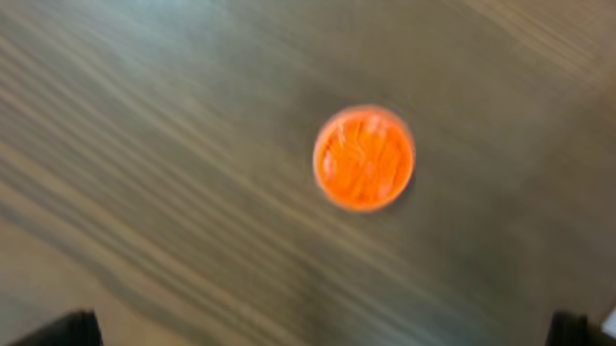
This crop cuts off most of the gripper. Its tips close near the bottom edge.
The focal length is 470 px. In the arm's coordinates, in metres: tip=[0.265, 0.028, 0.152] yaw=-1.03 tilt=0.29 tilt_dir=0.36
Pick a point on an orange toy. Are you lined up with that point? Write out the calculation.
Orange toy: pixel (363, 160)
Spot straight below the gripper: (308, 178)
Gap right in the picture ≈ 0.027 m
Gap up in the picture ≈ 0.014 m
Picture right, in the arm's axes = (cos(yaw), sin(yaw)) = (cos(-1.03), sin(-1.03)) = (0.515, -0.857)
Picture up, in the arm's axes = (-sin(yaw), cos(yaw)) = (0.857, 0.515)
Move = gap right × picture right + gap up × picture up = 0.027 × (0.515, -0.857) + 0.014 × (0.857, 0.515) = (0.026, -0.016) m
Target = tip + move = (0.265, 0.028) + (0.026, -0.016) = (0.291, 0.012) m
Distance to move = √(0.026² + (-0.016)²) = 0.031 m
Lined up (within 0.02 m)? 0.031 ≥ 0.02, so no
